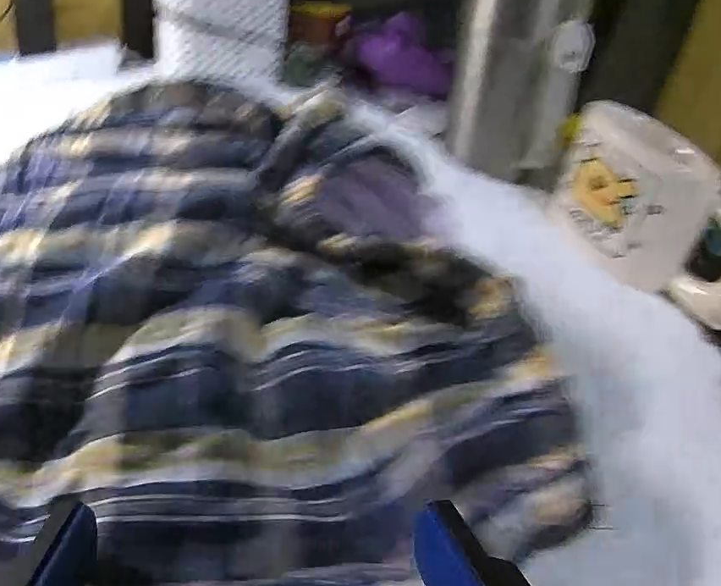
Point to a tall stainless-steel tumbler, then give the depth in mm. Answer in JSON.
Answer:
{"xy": [515, 65], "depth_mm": 291}

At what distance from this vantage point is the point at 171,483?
113 mm

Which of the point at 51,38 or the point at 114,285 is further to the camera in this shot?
the point at 51,38

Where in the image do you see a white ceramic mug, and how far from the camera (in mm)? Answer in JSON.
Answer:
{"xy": [642, 192], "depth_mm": 251}

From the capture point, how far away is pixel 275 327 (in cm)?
15.9

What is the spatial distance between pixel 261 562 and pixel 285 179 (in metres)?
0.146

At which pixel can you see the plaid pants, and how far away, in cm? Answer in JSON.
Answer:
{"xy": [92, 319], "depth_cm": 14.6}

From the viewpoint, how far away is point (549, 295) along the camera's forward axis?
25.4cm

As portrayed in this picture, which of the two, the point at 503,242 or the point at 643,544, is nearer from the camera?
the point at 643,544

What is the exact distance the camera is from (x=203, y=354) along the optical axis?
0.141m

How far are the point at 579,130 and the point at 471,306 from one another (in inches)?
7.39

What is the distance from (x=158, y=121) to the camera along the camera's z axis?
21.8cm

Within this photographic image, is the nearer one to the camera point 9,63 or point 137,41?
point 9,63

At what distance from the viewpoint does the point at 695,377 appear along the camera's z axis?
0.234 metres

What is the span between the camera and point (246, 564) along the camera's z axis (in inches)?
4.20

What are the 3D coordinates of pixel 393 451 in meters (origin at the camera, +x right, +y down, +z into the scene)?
(0.010, 0.042, 0.136)

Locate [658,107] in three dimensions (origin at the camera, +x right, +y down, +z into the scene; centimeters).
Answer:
(38.3, -24.2, 54.9)

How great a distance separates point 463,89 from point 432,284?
201 millimetres

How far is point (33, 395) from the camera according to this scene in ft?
0.412

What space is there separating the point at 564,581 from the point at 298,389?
107 millimetres
